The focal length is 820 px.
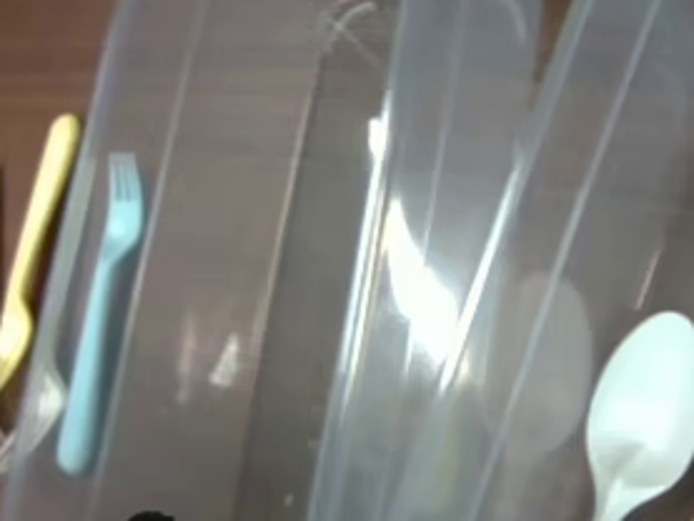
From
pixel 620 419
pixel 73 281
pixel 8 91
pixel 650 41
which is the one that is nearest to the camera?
pixel 650 41

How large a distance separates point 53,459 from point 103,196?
0.452 feet

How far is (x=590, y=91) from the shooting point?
0.21 metres

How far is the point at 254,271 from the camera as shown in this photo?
38.1cm

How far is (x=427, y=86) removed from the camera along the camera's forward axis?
241 mm

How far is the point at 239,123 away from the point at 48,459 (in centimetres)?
20.6

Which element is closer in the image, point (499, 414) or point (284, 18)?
point (499, 414)

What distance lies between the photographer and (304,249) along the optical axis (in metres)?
0.37

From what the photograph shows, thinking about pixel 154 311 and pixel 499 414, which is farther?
pixel 154 311

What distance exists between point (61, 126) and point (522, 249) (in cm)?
33.4

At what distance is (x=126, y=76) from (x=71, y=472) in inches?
8.35

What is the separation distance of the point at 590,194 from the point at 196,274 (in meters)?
0.22

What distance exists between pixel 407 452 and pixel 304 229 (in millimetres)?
129

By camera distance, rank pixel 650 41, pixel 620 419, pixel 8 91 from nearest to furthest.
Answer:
pixel 650 41 → pixel 620 419 → pixel 8 91

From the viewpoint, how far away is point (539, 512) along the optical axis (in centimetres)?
27.7

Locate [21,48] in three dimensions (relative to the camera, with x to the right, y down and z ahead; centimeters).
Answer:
(-19.9, -13.2, 53.6)

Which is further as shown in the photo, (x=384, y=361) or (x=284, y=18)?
(x=284, y=18)

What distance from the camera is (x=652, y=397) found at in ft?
0.80

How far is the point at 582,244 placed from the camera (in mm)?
250

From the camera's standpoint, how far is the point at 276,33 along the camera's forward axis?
0.36m

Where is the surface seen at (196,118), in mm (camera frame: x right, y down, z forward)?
(-59, -57, 341)

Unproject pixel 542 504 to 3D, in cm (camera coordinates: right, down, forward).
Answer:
(6.9, 8.5, 27.7)

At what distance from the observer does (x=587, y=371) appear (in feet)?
0.91
